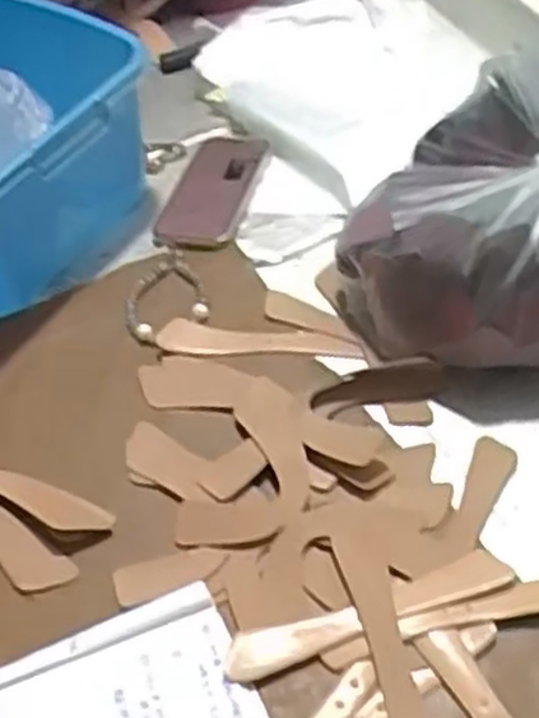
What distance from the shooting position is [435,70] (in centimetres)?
89.6

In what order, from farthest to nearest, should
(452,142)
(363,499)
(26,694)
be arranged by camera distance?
1. (452,142)
2. (363,499)
3. (26,694)

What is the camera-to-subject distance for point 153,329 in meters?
0.78

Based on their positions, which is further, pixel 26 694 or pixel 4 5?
pixel 4 5

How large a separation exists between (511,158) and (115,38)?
384 millimetres

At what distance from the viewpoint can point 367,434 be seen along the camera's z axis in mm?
679

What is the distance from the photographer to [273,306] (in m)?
0.79

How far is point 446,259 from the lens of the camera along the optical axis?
0.65m

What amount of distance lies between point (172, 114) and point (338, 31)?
20.5 centimetres

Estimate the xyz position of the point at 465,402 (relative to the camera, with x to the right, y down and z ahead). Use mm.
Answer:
(153, 34, 707)

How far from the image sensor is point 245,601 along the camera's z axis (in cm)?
61.1

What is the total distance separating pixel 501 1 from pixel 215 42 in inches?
11.96

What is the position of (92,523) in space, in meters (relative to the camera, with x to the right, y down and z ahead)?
(-0.127, 0.119, 0.661)

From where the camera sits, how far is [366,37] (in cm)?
100.1

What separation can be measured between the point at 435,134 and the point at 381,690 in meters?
0.44

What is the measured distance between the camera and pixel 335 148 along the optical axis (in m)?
0.92

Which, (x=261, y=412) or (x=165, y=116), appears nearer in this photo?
(x=261, y=412)

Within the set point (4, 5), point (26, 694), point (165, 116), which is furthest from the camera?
point (165, 116)

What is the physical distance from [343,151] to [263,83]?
0.14 meters

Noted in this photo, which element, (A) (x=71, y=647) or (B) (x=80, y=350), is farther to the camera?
(B) (x=80, y=350)

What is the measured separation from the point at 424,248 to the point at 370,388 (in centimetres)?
11.9

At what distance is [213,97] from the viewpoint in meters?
0.98

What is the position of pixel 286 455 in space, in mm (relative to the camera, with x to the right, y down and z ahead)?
(12, 72, 679)
